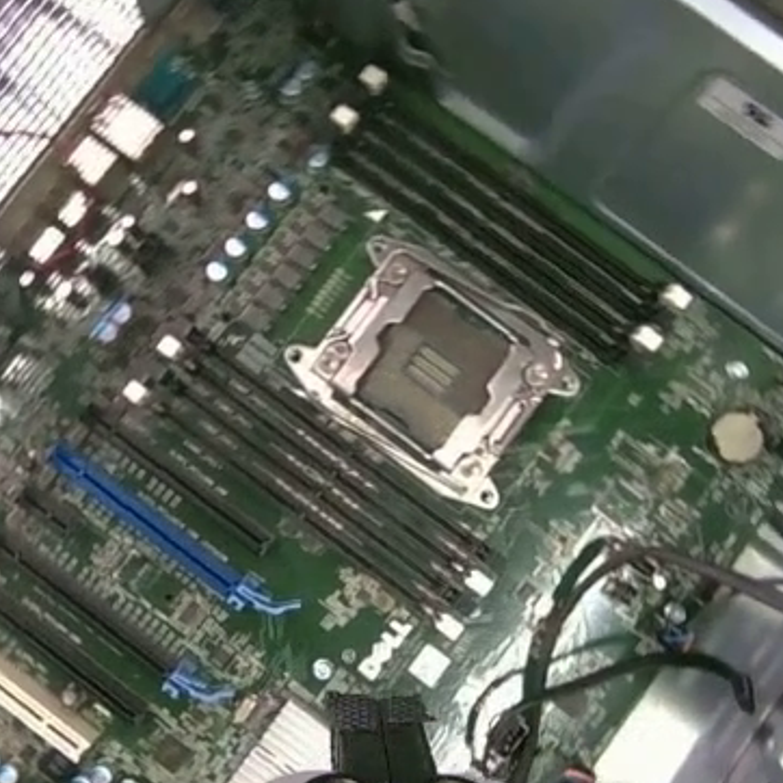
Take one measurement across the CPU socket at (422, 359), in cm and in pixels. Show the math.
Actual size ≈ 8.4 cm
Opposite edges: (348, 308), (520, 428)
Size in the image = √((520 − 348)² + (428 − 308)²) = 210 px
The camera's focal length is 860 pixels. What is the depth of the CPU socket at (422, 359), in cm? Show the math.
Distance = focal length × actual size ÷ size in the image = 860 × 8.4 ÷ 210 = 34.4 cm
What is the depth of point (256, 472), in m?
0.340
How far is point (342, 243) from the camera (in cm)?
34.8
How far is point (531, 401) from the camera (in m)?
0.340
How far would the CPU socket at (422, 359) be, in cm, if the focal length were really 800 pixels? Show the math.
Distance = focal length × actual size ÷ size in the image = 800 × 8.4 ÷ 210 = 32.0 cm
